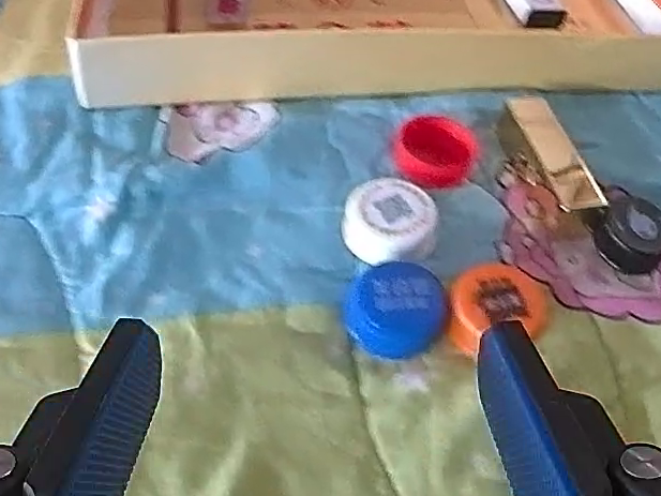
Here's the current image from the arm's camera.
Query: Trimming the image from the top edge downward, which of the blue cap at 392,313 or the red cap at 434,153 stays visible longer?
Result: the blue cap
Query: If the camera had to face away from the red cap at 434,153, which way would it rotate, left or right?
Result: left
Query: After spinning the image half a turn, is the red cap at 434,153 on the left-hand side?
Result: yes
